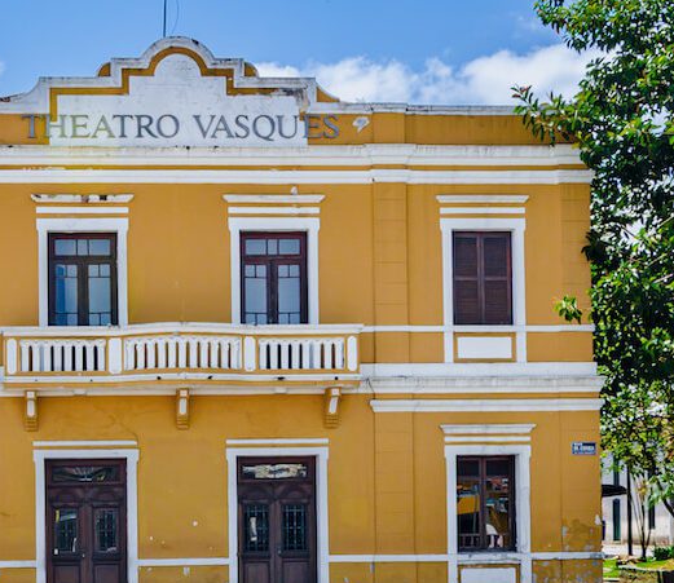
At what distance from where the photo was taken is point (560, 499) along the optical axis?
23814 millimetres

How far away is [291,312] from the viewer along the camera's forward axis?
2370 cm

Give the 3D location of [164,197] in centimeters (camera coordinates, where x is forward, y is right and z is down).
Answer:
(2336, -273, -150)

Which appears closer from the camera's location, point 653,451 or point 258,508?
point 258,508

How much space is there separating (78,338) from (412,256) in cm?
544

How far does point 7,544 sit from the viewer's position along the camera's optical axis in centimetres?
2297

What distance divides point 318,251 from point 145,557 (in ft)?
18.1

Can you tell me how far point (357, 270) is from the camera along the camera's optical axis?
931 inches

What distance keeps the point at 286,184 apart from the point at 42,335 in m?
4.53

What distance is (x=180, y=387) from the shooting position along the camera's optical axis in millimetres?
22748

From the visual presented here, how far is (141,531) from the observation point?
2310 centimetres

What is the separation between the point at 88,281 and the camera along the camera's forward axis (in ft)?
77.0

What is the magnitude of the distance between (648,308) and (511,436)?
2.97 meters

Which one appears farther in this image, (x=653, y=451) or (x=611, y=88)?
(x=653, y=451)

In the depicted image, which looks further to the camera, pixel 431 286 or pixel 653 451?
pixel 653 451

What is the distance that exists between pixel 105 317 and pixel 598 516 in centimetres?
844

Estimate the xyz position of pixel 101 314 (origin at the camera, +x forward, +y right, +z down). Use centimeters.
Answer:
(2344, -374, 37)

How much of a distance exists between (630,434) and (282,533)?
12829 mm

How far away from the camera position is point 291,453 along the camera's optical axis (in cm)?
2343

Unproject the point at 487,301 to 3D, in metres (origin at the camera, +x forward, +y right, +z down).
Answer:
(23.99, 2.42, 0.16)

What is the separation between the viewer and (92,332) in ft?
73.7
